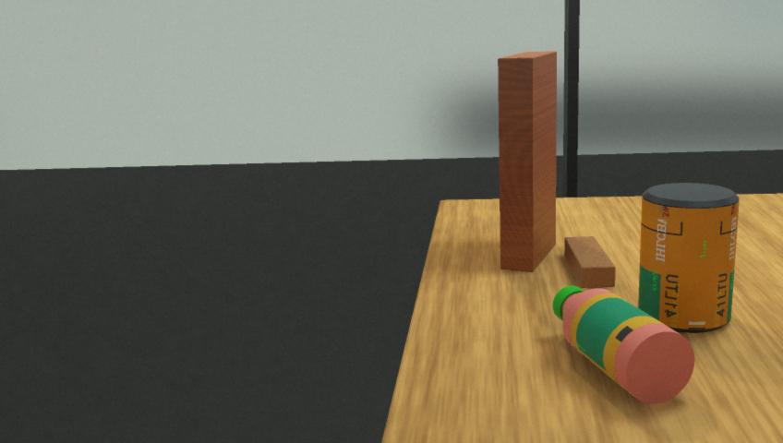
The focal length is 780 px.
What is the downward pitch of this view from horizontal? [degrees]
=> 15
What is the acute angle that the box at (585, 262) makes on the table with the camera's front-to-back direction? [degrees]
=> 4
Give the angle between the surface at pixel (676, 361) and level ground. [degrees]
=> 90
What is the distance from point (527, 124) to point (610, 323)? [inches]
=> 10.7
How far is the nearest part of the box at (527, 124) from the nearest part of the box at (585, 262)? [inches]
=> 0.7
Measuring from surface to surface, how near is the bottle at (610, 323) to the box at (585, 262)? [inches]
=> 4.0
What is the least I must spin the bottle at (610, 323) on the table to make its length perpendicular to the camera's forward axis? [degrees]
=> 75
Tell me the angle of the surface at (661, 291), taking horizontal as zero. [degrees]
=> 90
